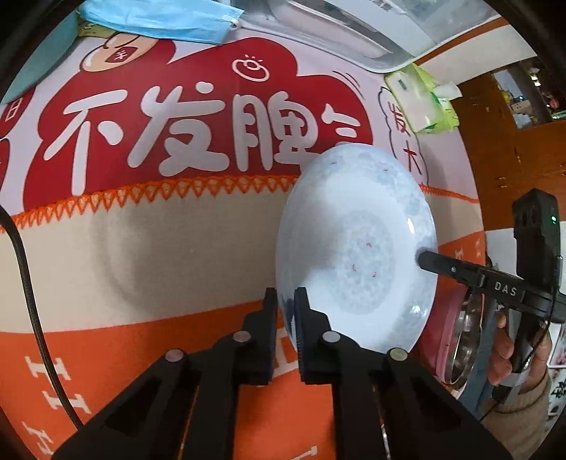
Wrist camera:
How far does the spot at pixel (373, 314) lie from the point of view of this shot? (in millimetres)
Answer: About 164 millimetres.
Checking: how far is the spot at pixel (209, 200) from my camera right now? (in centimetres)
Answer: Maybe 12.3 centimetres.
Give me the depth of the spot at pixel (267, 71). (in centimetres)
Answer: The depth is 14.8 centimetres.
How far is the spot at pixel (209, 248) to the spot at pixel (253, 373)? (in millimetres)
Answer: ~76 millimetres
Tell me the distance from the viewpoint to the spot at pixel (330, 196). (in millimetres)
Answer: The spot at pixel (330, 196) sits about 149 millimetres away.
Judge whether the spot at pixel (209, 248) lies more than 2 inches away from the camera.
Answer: Yep.
